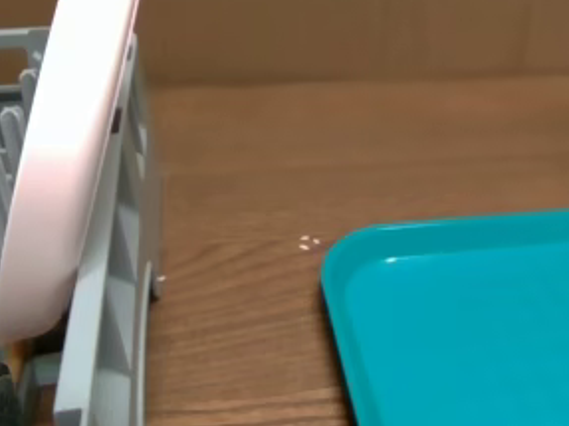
Question: Can you measure pixel (441, 195) to pixel (447, 387)?
(A) 30.7 cm
(B) 17.6 cm
Answer: B

Question: Can you measure pixel (445, 88) to pixel (373, 175)?
(A) 28.4 cm
(B) 18.3 cm
Answer: B

Question: Can you measure pixel (338, 347) to pixel (66, 76)?
(A) 18.0 cm
(B) 68.9 cm
(C) 134.7 cm
(D) 35.2 cm
Answer: A

Question: How far off is pixel (66, 76) from whoever took this picture?
(A) 11.5 cm
(B) 18.9 cm
Answer: B

Question: Need to know if pixel (441, 195) is further from the camera than pixel (338, 347).
(A) No
(B) Yes
Answer: B

Question: How far back from the lens is pixel (447, 387)?
(A) 14.2 cm
(B) 30.6 cm
(C) 65.8 cm
Answer: B

Question: Find the depth of pixel (373, 175).
(A) 101.8 cm
(B) 219.5 cm
(C) 473.6 cm
(D) 47.2 cm
Answer: D

Question: What distance separates pixel (445, 88) from the camera?
(A) 60.3 cm
(B) 125.7 cm
Answer: A

